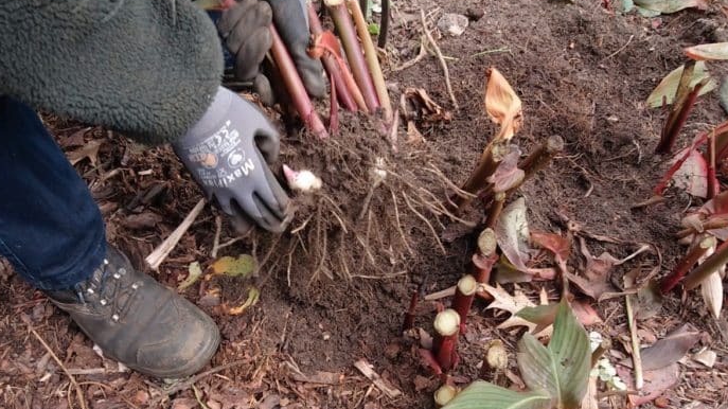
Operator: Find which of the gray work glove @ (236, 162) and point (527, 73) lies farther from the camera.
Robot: point (527, 73)
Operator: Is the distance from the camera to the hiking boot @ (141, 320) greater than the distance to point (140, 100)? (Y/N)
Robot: Y
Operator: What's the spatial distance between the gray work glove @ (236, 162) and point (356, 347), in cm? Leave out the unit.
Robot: 30.6
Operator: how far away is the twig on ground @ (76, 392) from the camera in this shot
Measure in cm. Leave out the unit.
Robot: 96.6
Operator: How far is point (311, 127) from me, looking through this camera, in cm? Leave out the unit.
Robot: 91.6
